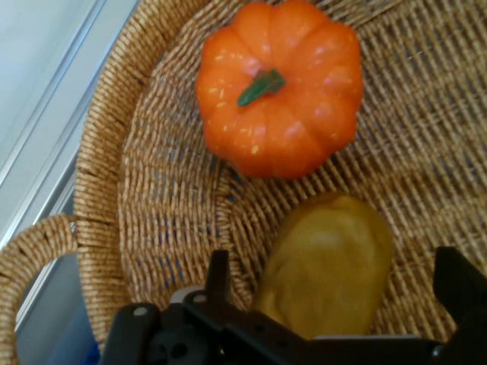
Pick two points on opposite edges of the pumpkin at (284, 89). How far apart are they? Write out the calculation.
True size ≈ 7.4 cm
Edge pixels: (196, 89), (361, 89)
Size in the image = 361 − 196 = 165 px
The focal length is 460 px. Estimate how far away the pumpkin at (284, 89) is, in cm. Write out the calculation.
Distance = focal length × true size / size in the image = 460 × 7.4 / 165 = 20.6 cm
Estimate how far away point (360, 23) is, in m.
0.241
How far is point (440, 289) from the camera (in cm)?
16.4
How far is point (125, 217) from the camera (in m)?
0.226
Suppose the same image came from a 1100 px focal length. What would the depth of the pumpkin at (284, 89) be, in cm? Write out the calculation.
Distance = focal length × true size / size in the image = 1100 × 7.4 / 165 = 49.3 cm
